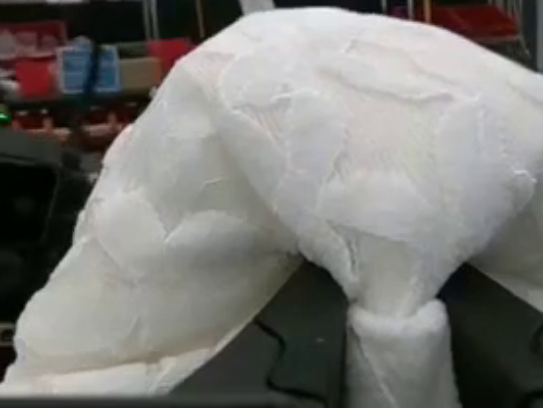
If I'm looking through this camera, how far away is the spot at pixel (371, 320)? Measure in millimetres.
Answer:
Approx. 77 millimetres
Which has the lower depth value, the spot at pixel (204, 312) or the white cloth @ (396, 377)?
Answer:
The white cloth @ (396, 377)
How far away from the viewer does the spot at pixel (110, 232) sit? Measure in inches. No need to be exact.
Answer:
Approx. 4 inches
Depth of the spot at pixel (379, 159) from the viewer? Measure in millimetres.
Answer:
Approx. 84 millimetres
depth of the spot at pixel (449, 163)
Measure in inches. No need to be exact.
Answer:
Approx. 3 inches
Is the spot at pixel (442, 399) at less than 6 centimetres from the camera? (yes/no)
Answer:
No
